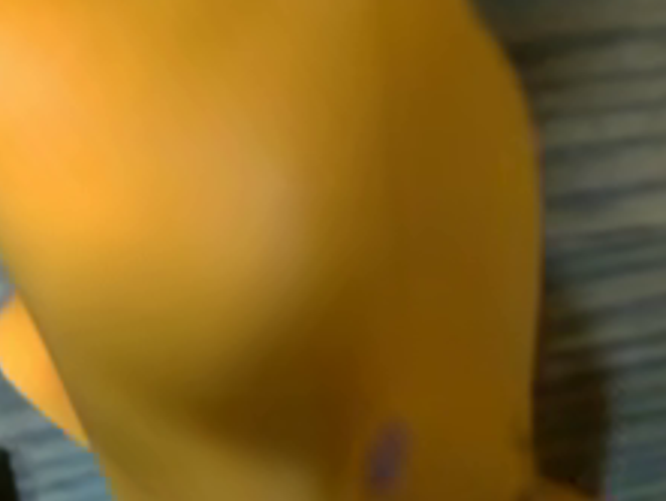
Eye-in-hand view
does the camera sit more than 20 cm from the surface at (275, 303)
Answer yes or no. no
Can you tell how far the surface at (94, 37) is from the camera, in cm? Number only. 8.2
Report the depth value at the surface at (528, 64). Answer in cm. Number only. 13.9
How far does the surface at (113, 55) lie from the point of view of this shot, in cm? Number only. 8.1
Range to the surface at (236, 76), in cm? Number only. 7.9
